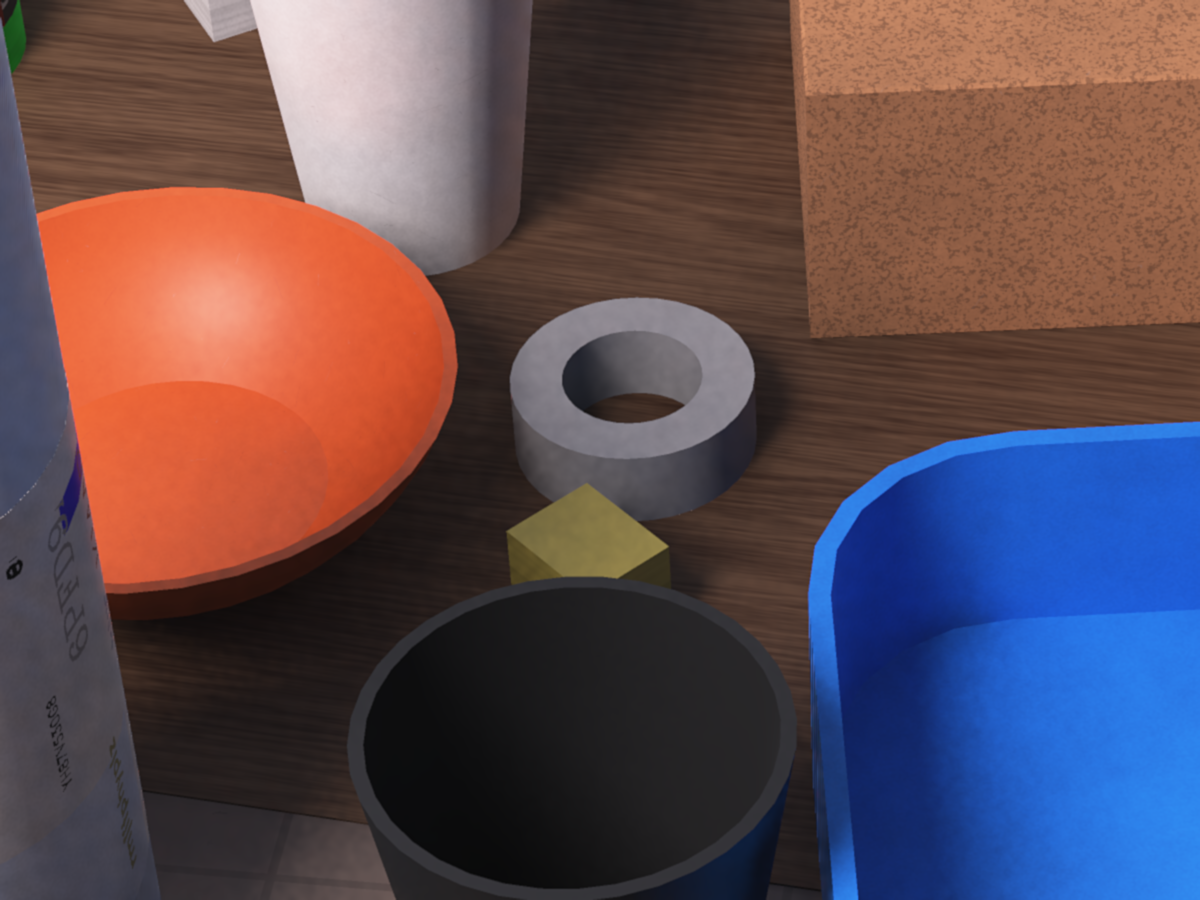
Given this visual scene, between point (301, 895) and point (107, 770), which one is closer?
point (107, 770)

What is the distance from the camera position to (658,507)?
3.027 ft

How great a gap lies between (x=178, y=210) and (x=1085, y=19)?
21.5cm

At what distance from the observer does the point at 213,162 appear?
1030 millimetres

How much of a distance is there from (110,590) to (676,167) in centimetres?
22.1

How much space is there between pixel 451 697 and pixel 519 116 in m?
0.225

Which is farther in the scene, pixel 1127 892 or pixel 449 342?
pixel 449 342

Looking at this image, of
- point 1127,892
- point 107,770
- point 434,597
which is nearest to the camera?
point 107,770

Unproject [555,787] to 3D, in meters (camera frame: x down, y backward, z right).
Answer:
(0.067, -0.818, -0.009)

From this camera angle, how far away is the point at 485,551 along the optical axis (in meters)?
0.920

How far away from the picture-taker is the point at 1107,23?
36.71 inches

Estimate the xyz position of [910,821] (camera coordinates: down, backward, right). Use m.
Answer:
(0.077, -0.849, 0.064)

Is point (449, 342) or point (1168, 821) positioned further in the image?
point (449, 342)

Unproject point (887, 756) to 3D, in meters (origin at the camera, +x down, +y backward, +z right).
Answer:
(0.064, -0.863, 0.060)

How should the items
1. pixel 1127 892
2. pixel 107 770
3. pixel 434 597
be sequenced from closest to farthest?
pixel 107 770 → pixel 1127 892 → pixel 434 597

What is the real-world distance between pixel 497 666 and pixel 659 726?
0.114 feet

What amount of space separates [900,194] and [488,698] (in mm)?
196

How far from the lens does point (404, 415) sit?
92.6cm

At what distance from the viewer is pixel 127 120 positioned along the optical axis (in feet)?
3.428

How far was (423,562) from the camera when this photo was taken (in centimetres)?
91.8

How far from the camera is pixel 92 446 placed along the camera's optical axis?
3.106 feet

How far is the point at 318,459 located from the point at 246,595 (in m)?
0.067

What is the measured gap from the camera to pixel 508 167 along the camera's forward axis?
985 mm
